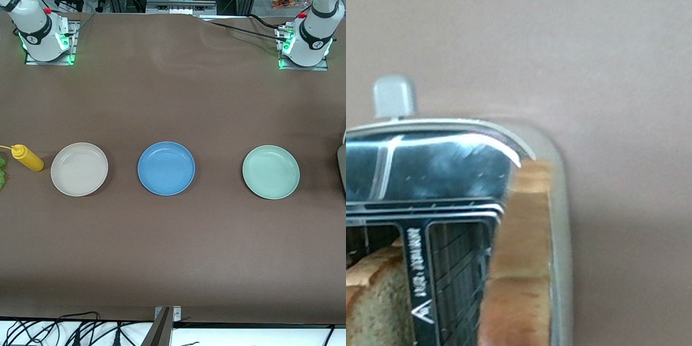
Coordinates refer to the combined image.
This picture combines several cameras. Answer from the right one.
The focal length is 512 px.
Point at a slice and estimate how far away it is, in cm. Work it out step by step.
Position in the image: (513, 304)
Opposite edges: (483, 299), (550, 303)
Size in the image = √((550 - 483)² + (303 - 299)²) = 67 px
Real size ≈ 1.8 cm
Depth = focal length × real size / size in the image = 512 × 1.8 / 67 = 13.8 cm
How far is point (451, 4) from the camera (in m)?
0.436
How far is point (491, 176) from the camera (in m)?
0.277
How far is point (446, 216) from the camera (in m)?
0.284
